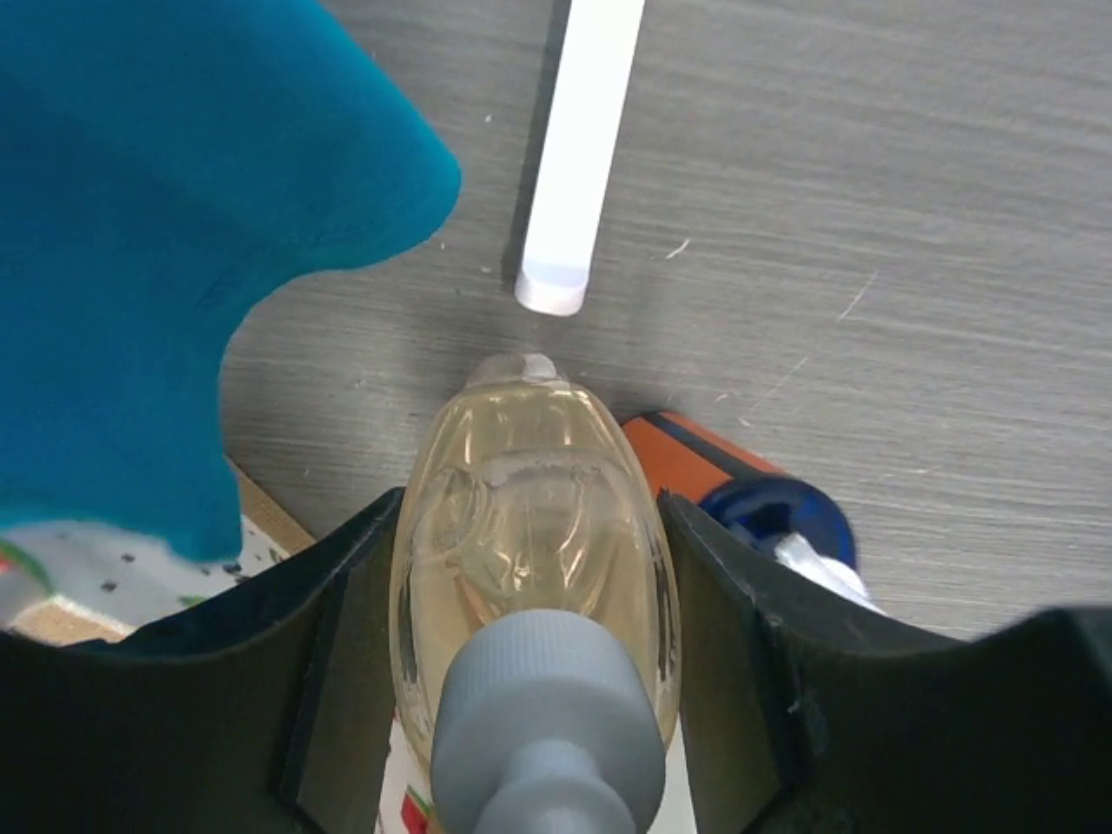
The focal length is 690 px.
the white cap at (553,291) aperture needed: 1.9 centimetres
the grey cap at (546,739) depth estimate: 8.3 centimetres
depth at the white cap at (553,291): 28.4 centimetres
